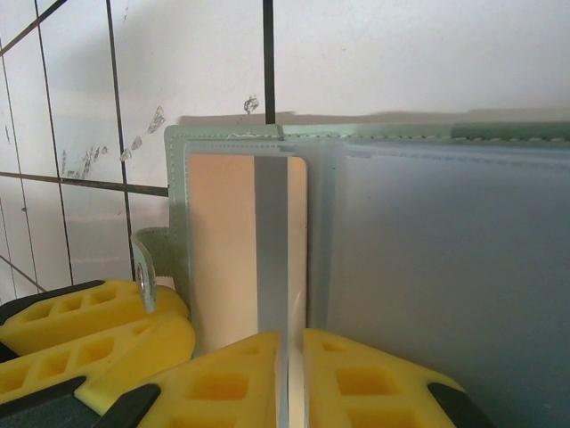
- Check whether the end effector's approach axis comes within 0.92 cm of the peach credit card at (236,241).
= no
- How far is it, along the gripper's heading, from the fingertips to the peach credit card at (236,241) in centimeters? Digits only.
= 3.3
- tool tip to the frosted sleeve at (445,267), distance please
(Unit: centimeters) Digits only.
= 4.4
